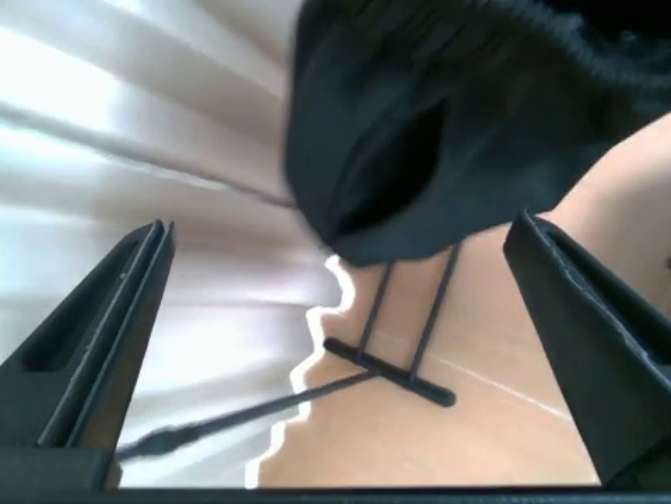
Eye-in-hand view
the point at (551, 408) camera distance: 44.9 inches.
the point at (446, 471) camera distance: 49.2 inches.
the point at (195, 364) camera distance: 40.0 inches.
